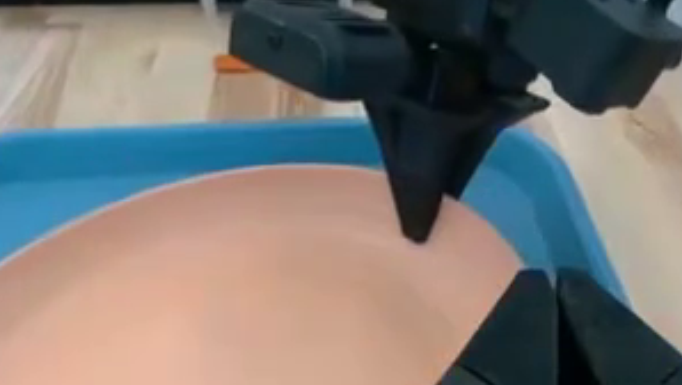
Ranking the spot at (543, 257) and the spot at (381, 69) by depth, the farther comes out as the spot at (543, 257).
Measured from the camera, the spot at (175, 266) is 331 mm away.
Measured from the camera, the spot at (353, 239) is 338 mm away.
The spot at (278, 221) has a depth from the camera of 340 mm.
